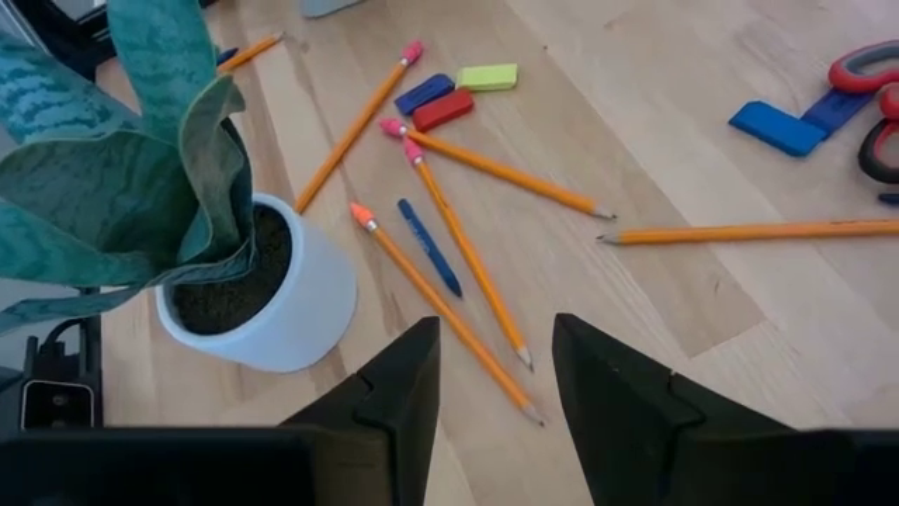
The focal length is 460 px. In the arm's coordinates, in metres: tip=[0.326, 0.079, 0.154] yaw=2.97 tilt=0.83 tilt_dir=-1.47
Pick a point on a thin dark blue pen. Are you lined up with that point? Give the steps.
Thin dark blue pen: at (427, 246)
Going straight down, the gripper lands at: (552, 408)
Error right in the picture ≈ -0.074 m
Error up in the picture ≈ 0.106 m
Picture right, in the arm's axes = (cos(yaw), sin(yaw)) = (cos(2.97), sin(2.97)) = (-0.985, 0.171)
Picture up, in the arm's axes = (-sin(yaw), cos(yaw)) = (-0.171, -0.985)
Move = error right * picture right + error up * picture up = -0.074 * (-0.985, 0.171) + 0.106 * (-0.171, -0.985) = (0.055, -0.117) m
New position = tip + move = (0.326, 0.079) + (0.055, -0.117) = (0.381, -0.038) m
Distance to move = sqrt(0.055^2 + (-0.117)^2) = 0.129 m
Lined up (within 0.02 m)? 0.129 >= 0.02, so no
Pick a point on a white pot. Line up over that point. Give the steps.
White pot: at (267, 304)
Going straight down, the gripper lands at: (552, 408)
Error right in the picture ≈ -0.146 m
Error up in the picture ≈ 0.051 m
Picture right, in the arm's axes = (cos(yaw), sin(yaw)) = (cos(2.97), sin(2.97)) = (-0.985, 0.171)
Picture up, in the arm's axes = (-sin(yaw), cos(yaw)) = (-0.171, -0.985)
Move = error right * picture right + error up * picture up = -0.146 * (-0.985, 0.171) + 0.051 * (-0.171, -0.985) = (0.135, -0.075) m
New position = tip + move = (0.326, 0.079) + (0.135, -0.075) = (0.461, 0.004) m
Distance to move = sqrt(0.135^2 + (-0.075)^2) = 0.154 m
Already lined up (within 0.02 m)? 0.154 >= 0.02, so no
